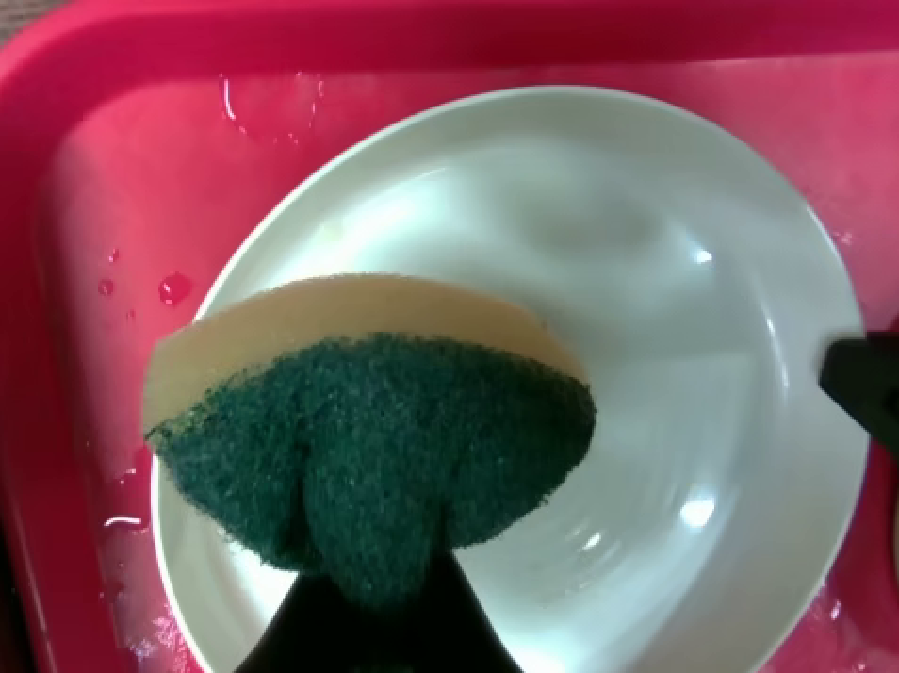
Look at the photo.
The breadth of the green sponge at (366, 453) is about 1.5 in.
